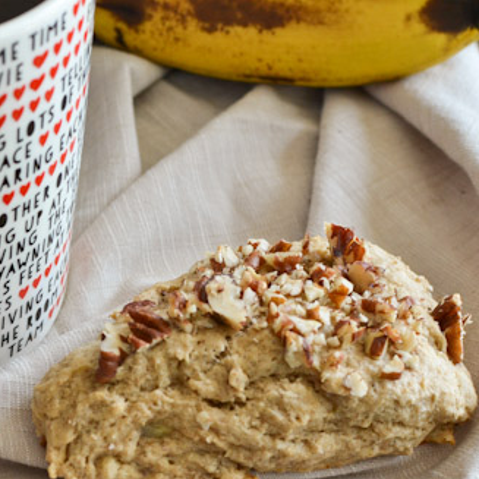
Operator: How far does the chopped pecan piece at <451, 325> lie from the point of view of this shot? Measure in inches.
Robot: 15.9 inches
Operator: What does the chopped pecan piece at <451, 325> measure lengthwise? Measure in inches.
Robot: 0.6 inches
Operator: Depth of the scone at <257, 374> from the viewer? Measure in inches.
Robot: 15.3 inches
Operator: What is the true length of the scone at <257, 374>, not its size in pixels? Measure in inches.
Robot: 3.8 inches
